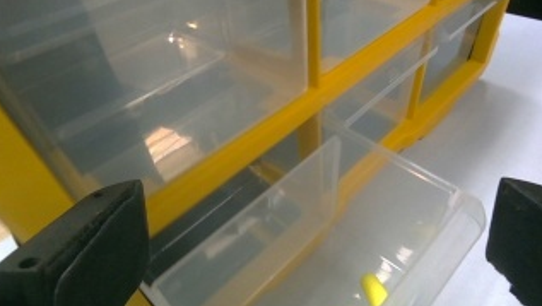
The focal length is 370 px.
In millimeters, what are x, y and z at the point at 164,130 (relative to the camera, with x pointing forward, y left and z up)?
(138, 39, 8)

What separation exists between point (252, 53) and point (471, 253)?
199 mm

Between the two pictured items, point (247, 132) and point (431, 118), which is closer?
point (247, 132)

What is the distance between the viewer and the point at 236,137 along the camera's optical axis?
0.541 feet

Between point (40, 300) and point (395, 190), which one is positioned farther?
point (395, 190)

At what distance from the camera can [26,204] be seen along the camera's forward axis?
10.1cm

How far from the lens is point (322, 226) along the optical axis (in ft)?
0.76

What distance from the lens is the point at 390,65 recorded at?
228 millimetres

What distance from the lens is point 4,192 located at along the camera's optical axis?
0.314 feet

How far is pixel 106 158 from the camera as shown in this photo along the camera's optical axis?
125mm

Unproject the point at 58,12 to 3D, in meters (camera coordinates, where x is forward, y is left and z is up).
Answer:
(0.092, 0.051, 0.034)

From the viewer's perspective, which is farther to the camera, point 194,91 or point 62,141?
point 194,91

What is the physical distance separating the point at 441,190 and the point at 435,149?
17.1 centimetres

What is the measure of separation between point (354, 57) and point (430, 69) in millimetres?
128

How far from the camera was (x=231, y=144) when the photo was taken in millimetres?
162

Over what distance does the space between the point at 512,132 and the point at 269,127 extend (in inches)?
10.27

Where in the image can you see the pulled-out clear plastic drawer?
[329, 257]

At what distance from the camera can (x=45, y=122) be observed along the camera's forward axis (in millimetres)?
103
